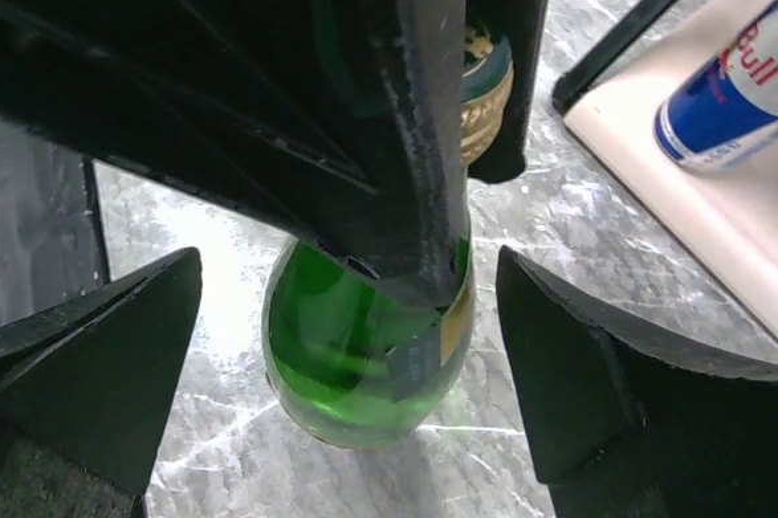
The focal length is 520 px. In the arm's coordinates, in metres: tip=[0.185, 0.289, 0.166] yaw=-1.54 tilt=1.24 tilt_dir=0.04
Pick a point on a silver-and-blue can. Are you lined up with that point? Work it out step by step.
Silver-and-blue can: pixel (720, 117)
Going straight down, the gripper lands at: (345, 262)
Error right in the image: about 0.180 m
Error up in the image: about 0.095 m
Image right, in the arm's axes = (cos(yaw), sin(yaw)) = (cos(-1.54), sin(-1.54)) = (0.031, -1.000)
Image up, in the arm's axes = (-sin(yaw), cos(yaw)) = (1.000, 0.031)
Move = error right * image right + error up * image up = 0.180 * (0.031, -1.000) + 0.095 * (1.000, 0.031) = (0.101, -0.177) m
Goal = tip + move = (0.185, 0.289) + (0.101, -0.177) = (0.286, 0.112) m
Distance to move = sqrt(0.101^2 + (-0.177)^2) = 0.204 m
Lined up (within 0.02 m)? 0.204 >= 0.02, so no
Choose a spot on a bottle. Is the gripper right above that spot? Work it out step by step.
Bottle: pixel (361, 364)
Going straight down, the gripper lands at: (345, 262)
Error right in the image: about 0.005 m
Error up in the image: about -0.029 m
Image right, in the arm's axes = (cos(yaw), sin(yaw)) = (cos(-1.54), sin(-1.54)) = (0.031, -1.000)
Image up, in the arm's axes = (-sin(yaw), cos(yaw)) = (1.000, 0.031)
Move = error right * image right + error up * image up = 0.005 * (0.031, -1.000) + (-0.029) * (1.000, 0.031) = (-0.029, -0.006) m
Goal = tip + move = (0.185, 0.289) + (-0.029, -0.006) = (0.156, 0.283) m
Distance to move = sqrt((-0.029)^2 + (-0.006)^2) = 0.030 m
Lined up (within 0.02 m)? 0.030 >= 0.02, so no
